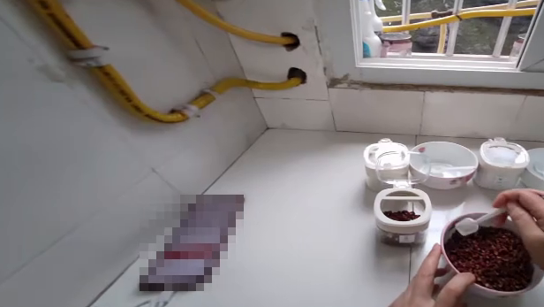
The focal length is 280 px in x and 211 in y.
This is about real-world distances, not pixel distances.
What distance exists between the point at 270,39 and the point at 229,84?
130 mm

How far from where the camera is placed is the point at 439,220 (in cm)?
39.6

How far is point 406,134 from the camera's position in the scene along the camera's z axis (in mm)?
570

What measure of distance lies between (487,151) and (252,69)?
49.6cm

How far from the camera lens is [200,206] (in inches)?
21.87

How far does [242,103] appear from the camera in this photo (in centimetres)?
61.8

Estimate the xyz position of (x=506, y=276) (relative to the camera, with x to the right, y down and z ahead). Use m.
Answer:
(0.251, 0.192, 0.258)

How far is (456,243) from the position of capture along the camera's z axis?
32.9cm

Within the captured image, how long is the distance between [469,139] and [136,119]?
615mm

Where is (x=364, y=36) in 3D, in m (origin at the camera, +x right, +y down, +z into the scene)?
(0.174, -0.323, 0.530)

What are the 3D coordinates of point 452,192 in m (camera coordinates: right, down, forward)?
(0.304, 0.099, 0.429)

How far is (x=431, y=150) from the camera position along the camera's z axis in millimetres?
451

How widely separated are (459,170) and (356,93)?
0.289 metres

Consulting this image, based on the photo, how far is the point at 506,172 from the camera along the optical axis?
342mm

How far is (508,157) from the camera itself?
339 millimetres

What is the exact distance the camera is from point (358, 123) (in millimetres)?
604

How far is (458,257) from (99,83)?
49.5cm
